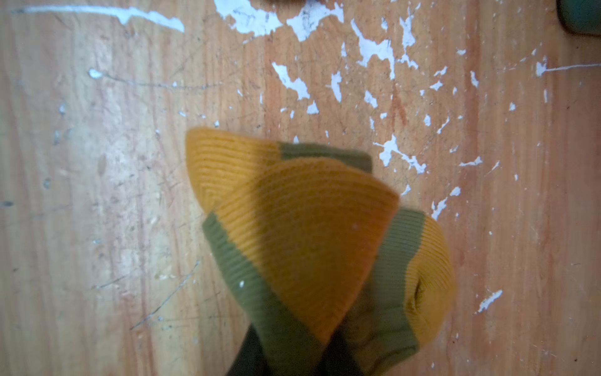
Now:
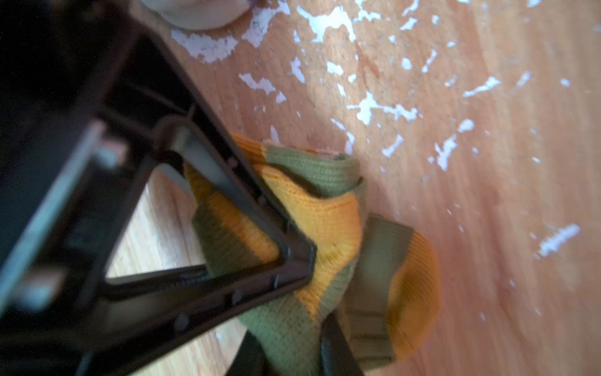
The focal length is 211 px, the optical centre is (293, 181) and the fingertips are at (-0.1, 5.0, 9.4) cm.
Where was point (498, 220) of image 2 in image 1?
[459, 278]
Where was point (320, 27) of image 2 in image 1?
[367, 51]
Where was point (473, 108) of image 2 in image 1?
[463, 178]
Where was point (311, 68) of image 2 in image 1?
[350, 89]
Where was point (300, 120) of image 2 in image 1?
[326, 140]
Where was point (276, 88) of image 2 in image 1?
[311, 97]
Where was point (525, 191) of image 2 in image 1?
[479, 257]
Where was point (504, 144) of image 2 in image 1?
[475, 215]
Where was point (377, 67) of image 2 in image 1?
[405, 114]
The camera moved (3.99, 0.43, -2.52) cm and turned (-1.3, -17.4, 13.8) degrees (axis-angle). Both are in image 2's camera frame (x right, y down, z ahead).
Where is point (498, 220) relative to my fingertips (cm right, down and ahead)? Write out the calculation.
In image 1: (459, 278)
Lens distortion: small
With the camera's turn undone = (459, 278) rotated by (1.3, 17.4, -13.8) degrees = (628, 242)
Disparity in x = 628 - 498 = 130 px
Pixels from centre = 628 - 293 = 335 px
Depth = (focal length * move right - pixels from centre * move ahead) / disparity = (211 * 3.99 - 335 * (-2.52)) / 130 = (841.89 - (-844.2)) / 130 = 1686.09 / 130 = 13.0 cm
Right of the camera: about 12.7 cm
Down from the camera: about 2.2 cm
From the fingertips = (right, down, depth) - fingertips = (12.7, 2.2, 13.0) - (-0.1, 5.0, 9.4) = (12.8, -2.8, 3.6) cm
Between the fingers? no
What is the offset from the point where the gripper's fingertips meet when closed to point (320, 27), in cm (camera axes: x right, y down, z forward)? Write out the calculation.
In image 1: (367, 51)
Lens distortion: small
With the camera's turn undone = (367, 51) rotated by (1.3, 17.4, -13.8) degrees = (409, 0)
Disparity in x = 409 - 320 = 89 px
Pixels from centre = 409 - 293 = 116 px
Depth = (focal length * move right - pixels from centre * move ahead) / disparity = (211 * 3.99 - 116 * (-2.52)) / 89 = (841.89 - (-292.32)) / 89 = 1134.21 / 89 = 12.7 cm
Right of the camera: about 1.6 cm
Down from the camera: about -8.7 cm
From the fingertips = (right, down, depth) - fingertips = (1.6, -8.7, 12.7) - (-0.1, 5.0, 9.4) = (1.7, -13.7, 3.3) cm
Between the fingers? no
